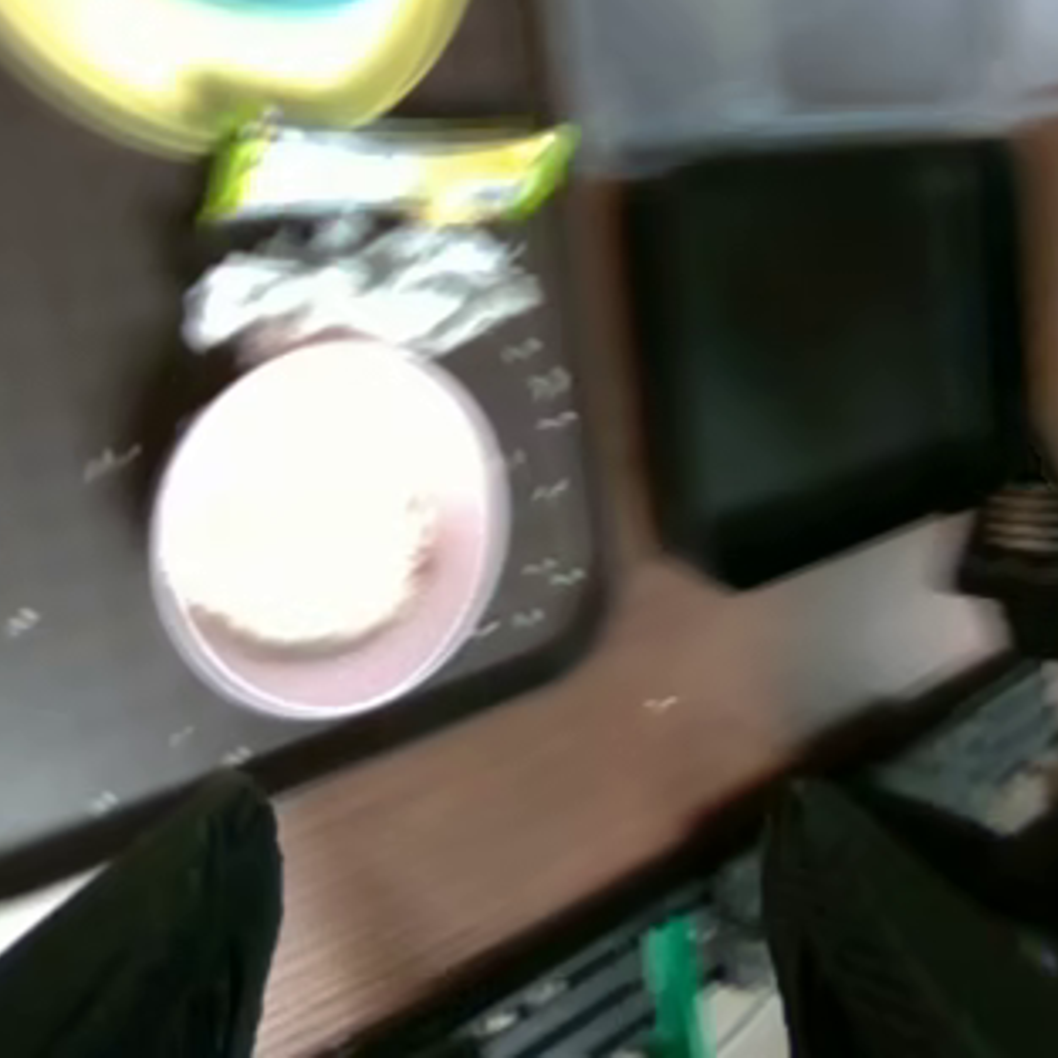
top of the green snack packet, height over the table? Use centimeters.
3.6 cm.
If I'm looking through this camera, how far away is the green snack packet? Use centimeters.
38.9 cm.
